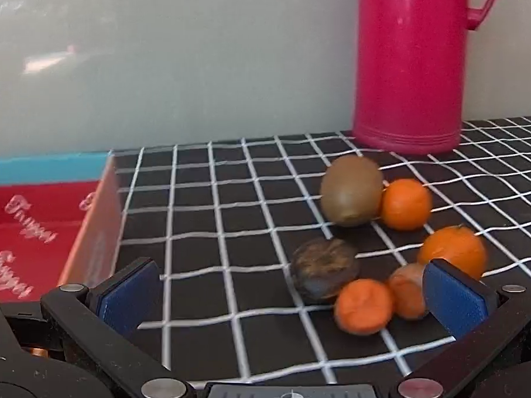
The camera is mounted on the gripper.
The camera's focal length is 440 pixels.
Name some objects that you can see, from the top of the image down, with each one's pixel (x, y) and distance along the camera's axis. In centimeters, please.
- brown round fruit: [352, 187], 31.3 cm
- orange fruit: [406, 204], 30.9 cm
- orange fruit: [459, 246], 23.8 cm
- dark brown round fruit: [320, 267], 24.2 cm
- brown round fruit: [405, 284], 22.2 cm
- orange fruit: [364, 306], 21.4 cm

